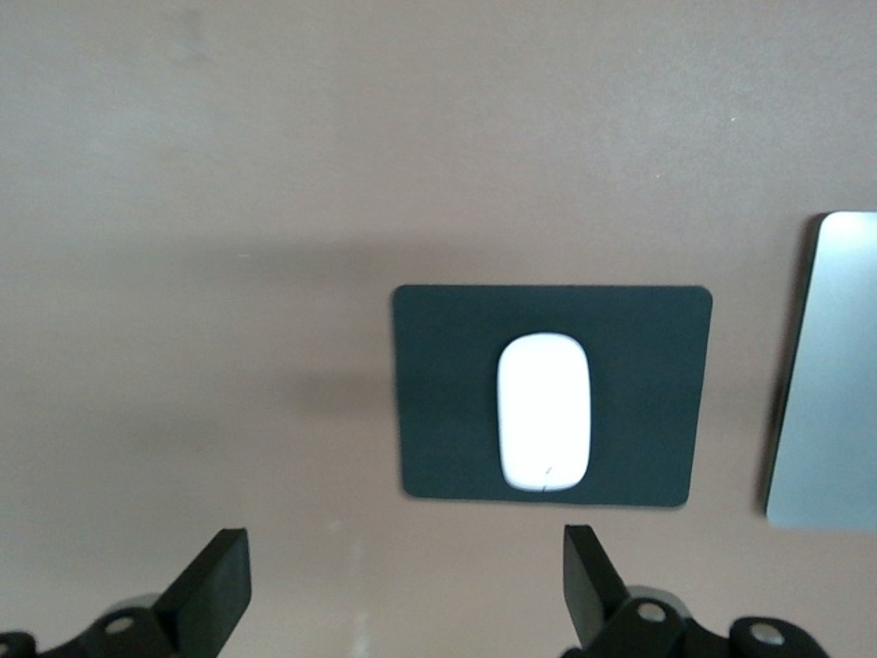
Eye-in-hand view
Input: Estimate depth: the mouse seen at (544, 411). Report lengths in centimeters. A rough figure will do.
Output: approximately 35 centimeters
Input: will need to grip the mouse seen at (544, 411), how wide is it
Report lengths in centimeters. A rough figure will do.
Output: approximately 6 centimeters
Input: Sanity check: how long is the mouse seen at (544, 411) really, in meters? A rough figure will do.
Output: approximately 0.11 meters
